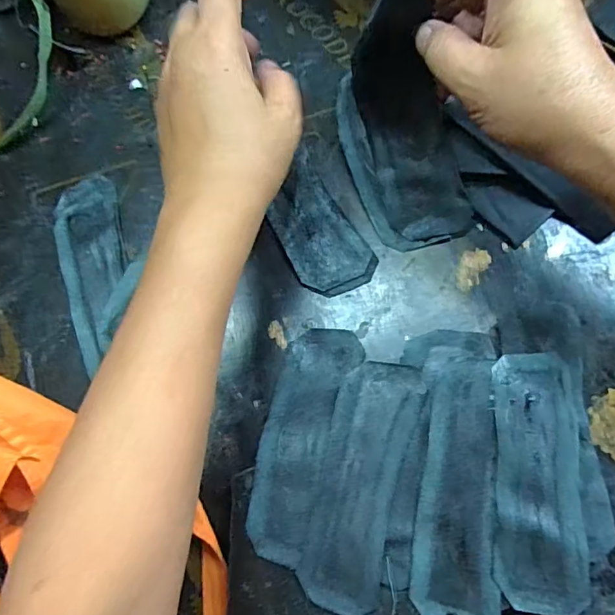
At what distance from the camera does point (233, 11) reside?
0.278 m

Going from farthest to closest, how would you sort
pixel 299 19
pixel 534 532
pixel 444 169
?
pixel 299 19 → pixel 444 169 → pixel 534 532

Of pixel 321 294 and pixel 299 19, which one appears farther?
pixel 299 19

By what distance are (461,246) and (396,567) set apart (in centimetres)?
21.1

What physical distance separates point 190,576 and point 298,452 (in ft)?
0.378

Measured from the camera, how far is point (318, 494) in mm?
291

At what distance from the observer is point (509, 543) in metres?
0.264

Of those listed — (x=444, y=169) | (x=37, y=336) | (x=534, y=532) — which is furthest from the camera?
(x=37, y=336)

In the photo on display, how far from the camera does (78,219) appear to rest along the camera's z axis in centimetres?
39.3

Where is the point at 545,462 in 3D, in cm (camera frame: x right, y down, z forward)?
(13.5, 8.8, 27.3)

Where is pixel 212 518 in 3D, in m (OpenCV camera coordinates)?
(-0.063, 0.143, 0.316)

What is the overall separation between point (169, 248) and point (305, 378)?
5.13 inches

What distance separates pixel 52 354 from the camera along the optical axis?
0.372m

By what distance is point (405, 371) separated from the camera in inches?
11.86

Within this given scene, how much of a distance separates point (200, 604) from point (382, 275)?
9.92 inches

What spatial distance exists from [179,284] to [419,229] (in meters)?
0.178

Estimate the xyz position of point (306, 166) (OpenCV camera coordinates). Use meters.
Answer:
(0.000, -0.097, 0.378)

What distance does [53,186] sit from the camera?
40.7cm

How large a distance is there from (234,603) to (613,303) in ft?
0.990

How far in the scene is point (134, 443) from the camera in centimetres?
20.9

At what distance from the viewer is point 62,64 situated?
438 millimetres

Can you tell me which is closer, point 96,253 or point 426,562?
point 426,562

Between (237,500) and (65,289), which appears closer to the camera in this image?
(237,500)
